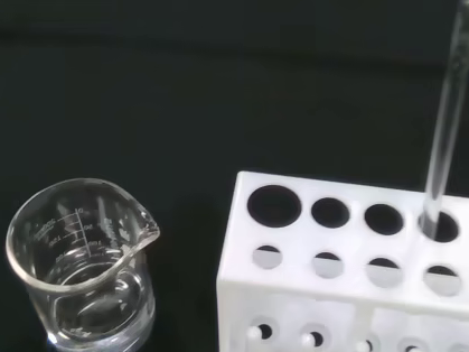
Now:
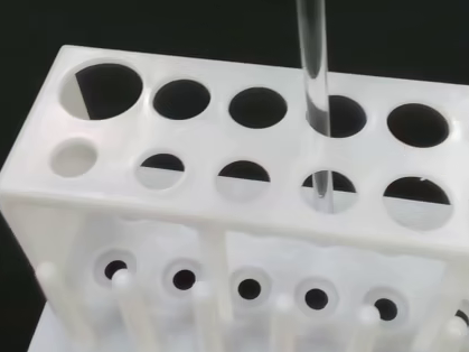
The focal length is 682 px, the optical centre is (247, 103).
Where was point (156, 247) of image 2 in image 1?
[291, 314]
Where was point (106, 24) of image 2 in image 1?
[221, 135]
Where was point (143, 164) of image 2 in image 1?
[313, 260]
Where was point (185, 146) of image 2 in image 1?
[340, 247]
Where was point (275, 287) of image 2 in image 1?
[383, 345]
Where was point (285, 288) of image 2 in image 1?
[390, 346]
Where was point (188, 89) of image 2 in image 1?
[328, 203]
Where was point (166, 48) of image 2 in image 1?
[271, 156]
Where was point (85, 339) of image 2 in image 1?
out of view
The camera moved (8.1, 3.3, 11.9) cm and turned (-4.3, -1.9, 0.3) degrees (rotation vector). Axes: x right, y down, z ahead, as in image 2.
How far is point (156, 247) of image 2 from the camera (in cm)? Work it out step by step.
Same point in image 1: (291, 314)
Lens distortion: small
Corrected for the turn = (291, 314) rotated by (4.3, 1.9, -0.3) degrees = (314, 259)
Disparity in x = 314 - 156 = 158 px
Pixels from centre = 314 - 247 = 67 px
Depth = (focal length * move right - pixels from centre * move ahead) / disparity = (682 * 8.1 - 67 * 11.9) / 158 = (5524.2 - 797.3) / 158 = 4726.9 / 158 = 29.9 cm
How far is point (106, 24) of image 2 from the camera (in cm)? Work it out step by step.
Same point in image 1: (221, 135)
Lens distortion: small
Corrected for the turn = (221, 135) rotated by (4.3, 1.9, -0.3) degrees = (244, 84)
Disparity in x = 244 - 106 = 138 px
Pixels from centre = 244 - 247 = -3 px
Depth = (focal length * move right - pixels from centre * move ahead) / disparity = (682 * 8.1 - (-3) * 11.9) / 138 = (5524.2 - (-35.7)) / 138 = 5559.9 / 138 = 40.3 cm
